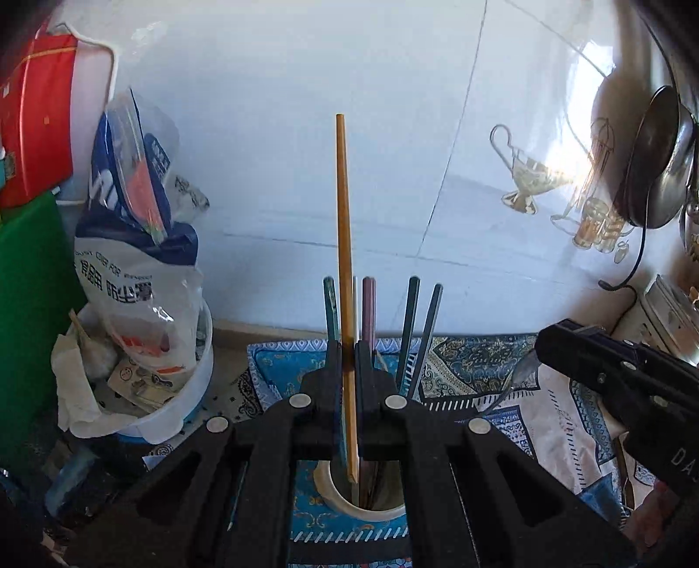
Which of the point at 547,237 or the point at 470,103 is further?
the point at 547,237

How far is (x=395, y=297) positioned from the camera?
31.0 cm

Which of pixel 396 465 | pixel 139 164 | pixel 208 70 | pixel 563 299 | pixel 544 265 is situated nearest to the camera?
pixel 139 164

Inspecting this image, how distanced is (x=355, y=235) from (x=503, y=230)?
0.542ft

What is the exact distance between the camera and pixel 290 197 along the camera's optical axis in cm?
23.1

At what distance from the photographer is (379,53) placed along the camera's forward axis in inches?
6.06

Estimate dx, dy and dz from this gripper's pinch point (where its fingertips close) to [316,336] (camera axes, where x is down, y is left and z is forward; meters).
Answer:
(0.036, 0.042, 0.207)

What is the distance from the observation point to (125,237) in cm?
12.4

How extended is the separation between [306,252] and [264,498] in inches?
9.47

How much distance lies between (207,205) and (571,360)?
0.242m

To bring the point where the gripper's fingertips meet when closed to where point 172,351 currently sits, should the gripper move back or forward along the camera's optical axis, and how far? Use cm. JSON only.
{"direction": "forward", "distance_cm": 5.1}

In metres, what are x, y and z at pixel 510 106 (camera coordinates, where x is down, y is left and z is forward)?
(-0.161, -0.148, 0.174)

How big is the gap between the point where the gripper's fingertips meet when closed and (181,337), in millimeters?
147

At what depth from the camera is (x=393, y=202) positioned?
9.40 inches

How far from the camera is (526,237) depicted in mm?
263

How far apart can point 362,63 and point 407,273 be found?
0.708 ft

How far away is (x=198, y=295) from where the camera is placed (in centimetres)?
19.5

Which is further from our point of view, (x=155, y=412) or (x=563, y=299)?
(x=563, y=299)

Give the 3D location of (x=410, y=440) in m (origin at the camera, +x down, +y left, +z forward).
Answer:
(0.043, -0.016, 0.062)

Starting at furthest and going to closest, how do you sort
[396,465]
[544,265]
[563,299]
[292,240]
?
[563,299]
[544,265]
[292,240]
[396,465]

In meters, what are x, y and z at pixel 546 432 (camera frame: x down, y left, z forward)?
(0.239, -0.310, 0.288)

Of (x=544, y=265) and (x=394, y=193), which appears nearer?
(x=394, y=193)

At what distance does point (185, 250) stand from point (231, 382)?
21.2 centimetres

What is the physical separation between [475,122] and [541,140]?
8.2cm

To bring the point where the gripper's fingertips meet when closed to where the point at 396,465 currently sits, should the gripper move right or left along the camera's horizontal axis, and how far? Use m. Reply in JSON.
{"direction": "right", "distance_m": 0.042}

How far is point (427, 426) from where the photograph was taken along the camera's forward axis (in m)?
0.067

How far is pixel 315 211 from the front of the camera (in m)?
0.241
